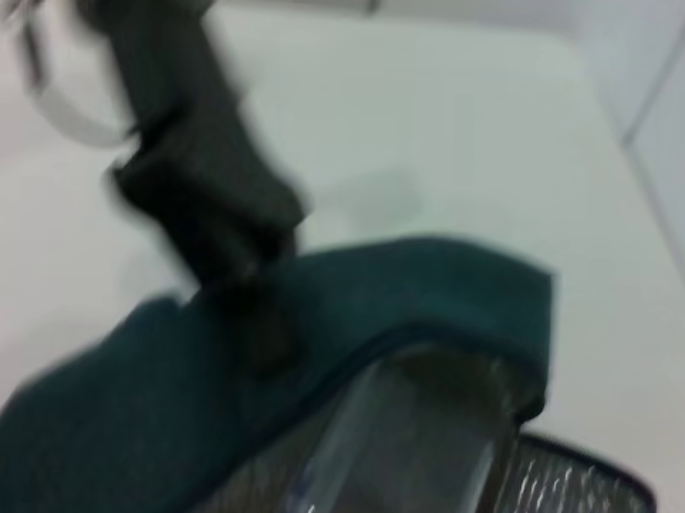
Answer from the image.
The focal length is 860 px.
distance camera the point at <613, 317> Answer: 56.2cm
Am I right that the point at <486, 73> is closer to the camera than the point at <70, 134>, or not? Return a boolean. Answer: False
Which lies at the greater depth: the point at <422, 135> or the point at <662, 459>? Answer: The point at <422, 135>
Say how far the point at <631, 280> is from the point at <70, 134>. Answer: 39.5cm
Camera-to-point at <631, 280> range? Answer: 58.8cm
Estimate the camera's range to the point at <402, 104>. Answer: 65.7cm
